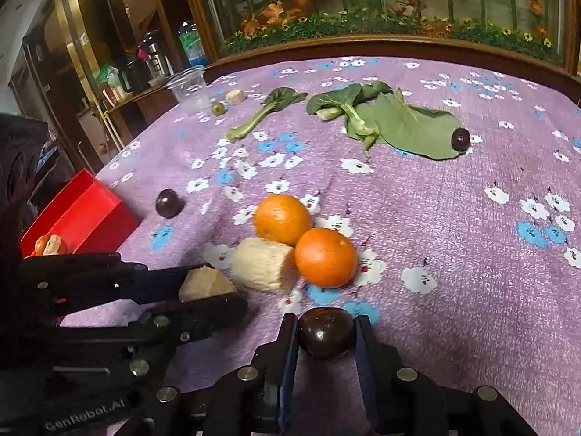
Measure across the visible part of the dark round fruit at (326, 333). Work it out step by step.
Real span ≈ 2.3 cm
Opposite edges: (326, 307), (326, 360)
Span in the image = 360 - 307 = 53 px
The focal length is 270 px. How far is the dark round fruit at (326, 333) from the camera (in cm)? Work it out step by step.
Distance from the camera = focal length × real span / span in the image = 270 × 2.3 / 53 = 11.7 cm
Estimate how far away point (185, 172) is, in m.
0.27
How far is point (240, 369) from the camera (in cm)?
8.1
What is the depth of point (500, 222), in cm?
16.1
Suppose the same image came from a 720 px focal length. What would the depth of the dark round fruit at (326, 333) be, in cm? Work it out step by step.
Distance from the camera = focal length × real span / span in the image = 720 × 2.3 / 53 = 31.2 cm
